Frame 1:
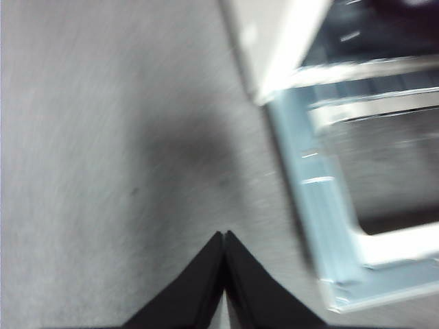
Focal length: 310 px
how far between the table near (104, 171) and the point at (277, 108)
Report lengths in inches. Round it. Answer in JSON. {"result_in": 6}
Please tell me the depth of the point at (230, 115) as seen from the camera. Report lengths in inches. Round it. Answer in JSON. {"result_in": 11}
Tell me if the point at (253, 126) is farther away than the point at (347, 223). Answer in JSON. {"result": true}
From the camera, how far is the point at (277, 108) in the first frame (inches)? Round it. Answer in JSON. {"result_in": 10}
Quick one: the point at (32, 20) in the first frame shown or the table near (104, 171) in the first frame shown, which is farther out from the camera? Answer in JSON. {"result": "point at (32, 20) in the first frame shown"}
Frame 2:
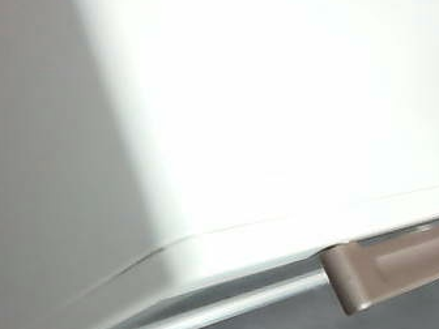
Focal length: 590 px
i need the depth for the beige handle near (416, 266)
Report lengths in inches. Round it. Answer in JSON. {"result_in": 10}
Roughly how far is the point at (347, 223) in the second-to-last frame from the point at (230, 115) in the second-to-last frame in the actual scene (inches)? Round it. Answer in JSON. {"result_in": 5}
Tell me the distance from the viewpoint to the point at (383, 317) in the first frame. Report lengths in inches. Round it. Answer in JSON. {"result_in": 9}
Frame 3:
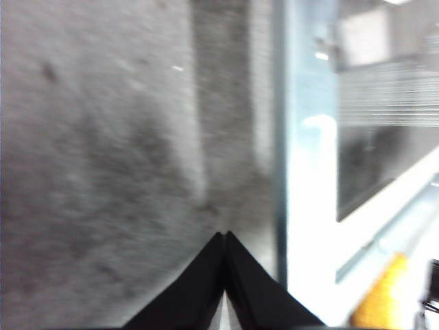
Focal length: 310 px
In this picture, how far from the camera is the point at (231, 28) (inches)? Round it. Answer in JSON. {"result_in": 5}
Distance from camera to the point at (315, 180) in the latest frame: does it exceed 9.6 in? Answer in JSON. {"result": false}
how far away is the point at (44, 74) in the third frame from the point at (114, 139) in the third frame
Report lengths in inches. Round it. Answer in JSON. {"result_in": 1}
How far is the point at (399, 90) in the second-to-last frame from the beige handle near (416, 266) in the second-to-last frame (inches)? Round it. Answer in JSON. {"result_in": 3}
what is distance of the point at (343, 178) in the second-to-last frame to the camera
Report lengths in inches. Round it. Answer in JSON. {"result_in": 9}
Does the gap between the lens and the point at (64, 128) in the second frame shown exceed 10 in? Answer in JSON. {"result": false}
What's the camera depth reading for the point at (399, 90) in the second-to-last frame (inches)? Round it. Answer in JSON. {"result_in": 11}
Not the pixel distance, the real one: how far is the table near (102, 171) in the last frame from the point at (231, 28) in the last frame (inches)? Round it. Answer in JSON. {"result_in": 3}
